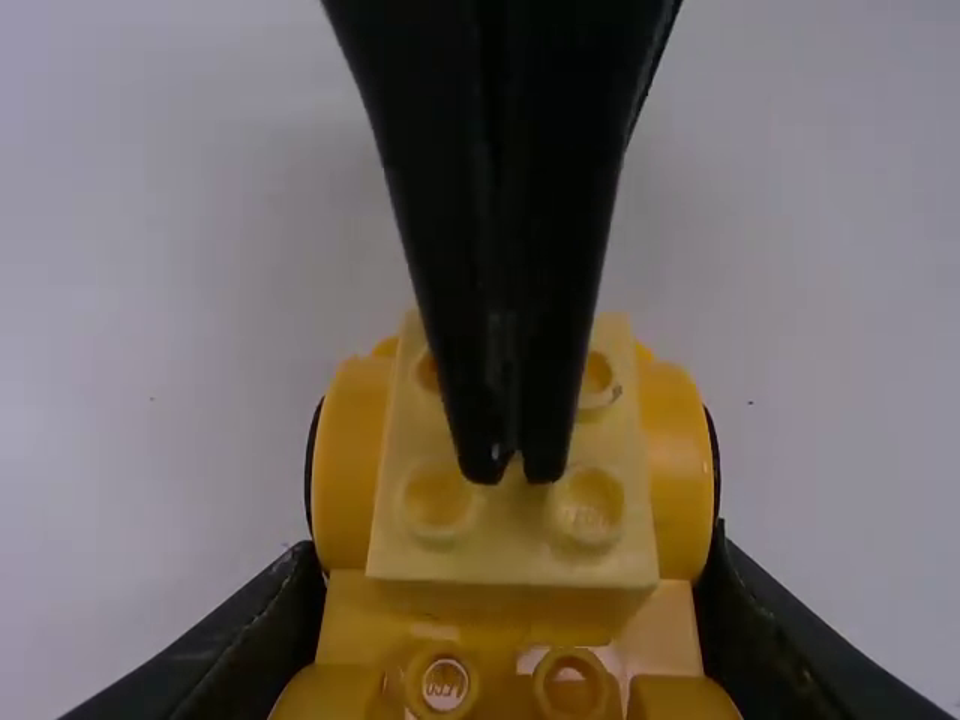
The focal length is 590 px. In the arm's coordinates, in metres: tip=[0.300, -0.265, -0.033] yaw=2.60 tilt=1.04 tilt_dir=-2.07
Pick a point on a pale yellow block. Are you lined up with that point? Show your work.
Pale yellow block: at (510, 518)
Where the gripper would land, going straight down: (495, 578)
Offset right in the picture ≈ 0.004 m
Offset up in the picture ≈ 0.000 m
Picture right, in the arm's axes = (cos(yaw), sin(yaw)) = (cos(2.60), sin(2.60)) = (-0.857, 0.516)
Picture up, in the arm's axes = (-sin(yaw), cos(yaw)) = (-0.516, -0.857)
Move = offset right × picture right + offset up × picture up = 0.004 × (-0.857, 0.516) + 0.000 × (-0.516, -0.857) = (-0.003, 0.002) m
Target = tip + move = (0.300, -0.265) + (-0.003, 0.002) = (0.297, -0.263) m
Distance to move = √((-0.003)² + 0.002²) = 0.004 m
Lined up (within 0.02 m)? 0.004 < 0.02, so yes
